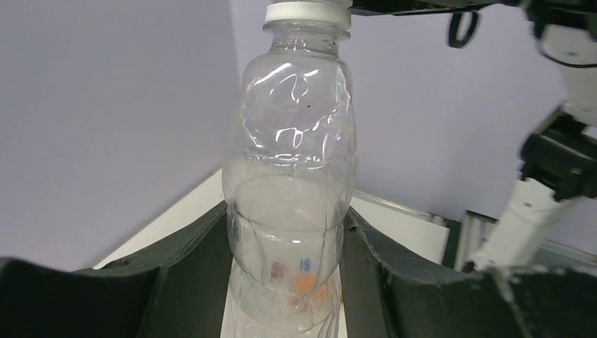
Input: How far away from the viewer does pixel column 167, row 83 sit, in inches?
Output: 29.4 in
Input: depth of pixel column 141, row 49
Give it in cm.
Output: 65.8 cm
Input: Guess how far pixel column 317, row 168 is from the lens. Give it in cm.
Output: 9.9 cm
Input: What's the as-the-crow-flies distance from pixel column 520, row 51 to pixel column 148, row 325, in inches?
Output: 29.4 in
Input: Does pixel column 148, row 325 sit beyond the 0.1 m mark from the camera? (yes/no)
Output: No
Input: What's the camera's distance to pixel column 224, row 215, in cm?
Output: 12.3 cm
